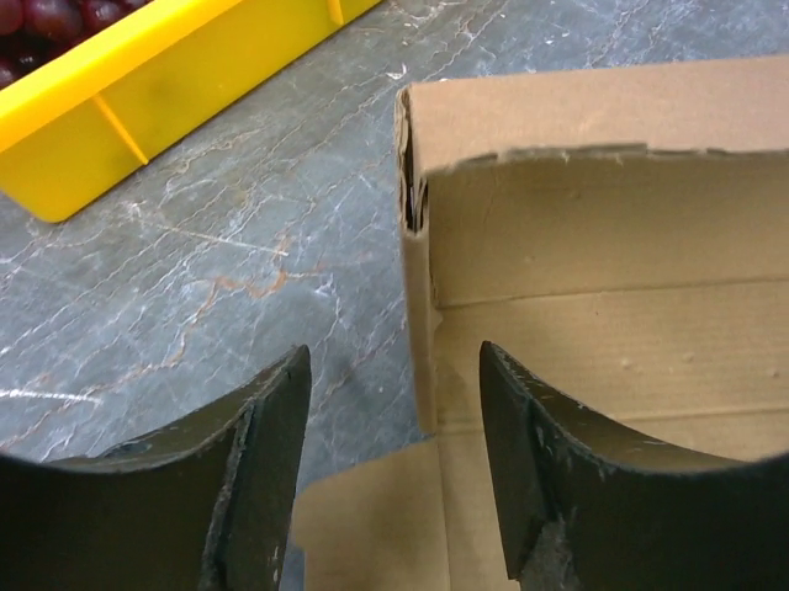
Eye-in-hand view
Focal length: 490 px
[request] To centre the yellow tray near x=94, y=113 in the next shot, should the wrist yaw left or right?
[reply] Left.
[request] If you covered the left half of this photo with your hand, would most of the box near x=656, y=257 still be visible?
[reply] Yes.
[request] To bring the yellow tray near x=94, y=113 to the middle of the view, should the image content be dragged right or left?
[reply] Right.
